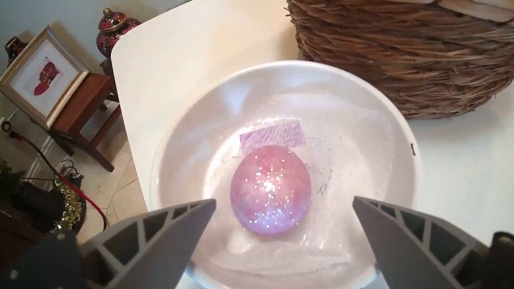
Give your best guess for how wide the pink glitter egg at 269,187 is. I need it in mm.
approx. 39 mm

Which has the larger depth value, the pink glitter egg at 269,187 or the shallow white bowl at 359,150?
the shallow white bowl

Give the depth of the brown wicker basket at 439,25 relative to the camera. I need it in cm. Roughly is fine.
approx. 12 cm

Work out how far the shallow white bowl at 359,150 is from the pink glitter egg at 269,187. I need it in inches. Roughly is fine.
approx. 3 in

